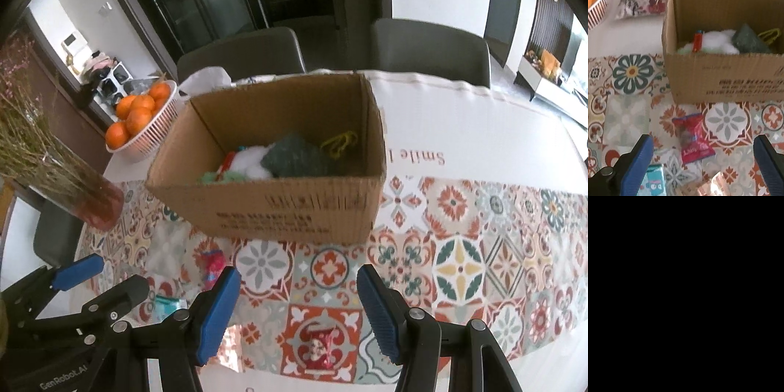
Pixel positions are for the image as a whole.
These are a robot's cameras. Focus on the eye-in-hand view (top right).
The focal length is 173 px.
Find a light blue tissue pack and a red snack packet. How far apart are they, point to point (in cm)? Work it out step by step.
Light blue tissue pack: at (652, 185), depth ≈ 23.2 cm
Red snack packet: at (695, 141), depth ≈ 26.1 cm
Offset in the image plane ≈ 9.6 cm
Depth offset = 26.1 - 23.2 = 2.9 cm
Straight-line distance = √(offset in the image plane² + depth offset²) = √(9.6² + 2.9²) = 10.0 cm
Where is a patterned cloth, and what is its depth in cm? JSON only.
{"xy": [730, 121], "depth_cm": 30.7}
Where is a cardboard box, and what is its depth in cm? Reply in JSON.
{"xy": [733, 82], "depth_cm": 23.1}
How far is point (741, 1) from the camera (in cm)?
26.4
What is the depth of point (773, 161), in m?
0.08
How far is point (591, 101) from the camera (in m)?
0.31
